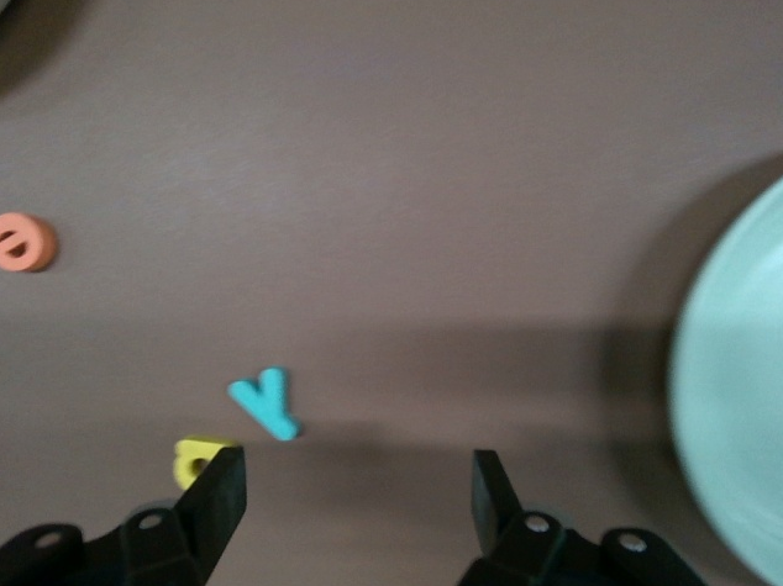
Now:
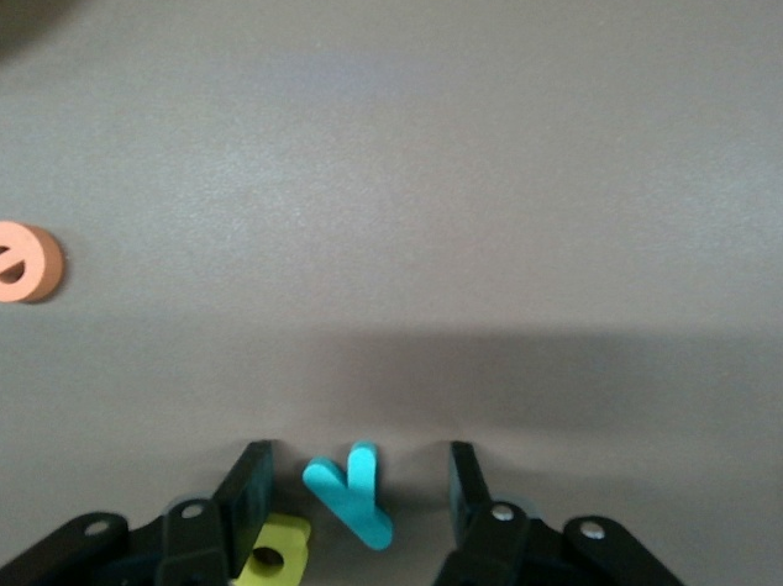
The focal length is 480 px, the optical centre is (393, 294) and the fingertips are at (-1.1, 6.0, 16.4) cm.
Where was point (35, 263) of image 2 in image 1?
[33, 244]
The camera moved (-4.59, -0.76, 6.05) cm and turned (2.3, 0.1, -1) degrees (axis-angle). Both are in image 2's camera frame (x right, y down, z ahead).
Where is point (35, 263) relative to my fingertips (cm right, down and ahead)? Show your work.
In image 1: (33, 244)
Lens distortion: small
With the camera's turn undone = (33, 244) rotated by (-2.3, -0.1, 1) degrees = (34, 257)
Shift in y = 257 - 263 = -6 px, too small to triangulate
Depth by eye ≈ 15.2 cm
Right of the camera ≈ -11.5 cm
Down from the camera ≈ -1.0 cm
Offset = (right, down, depth) - fingertips = (-11.5, -1.0, 15.2) - (-1.1, 6.0, 16.4) = (-10.4, -7.0, -1.2) cm
Is that point where the fingertips would close? no
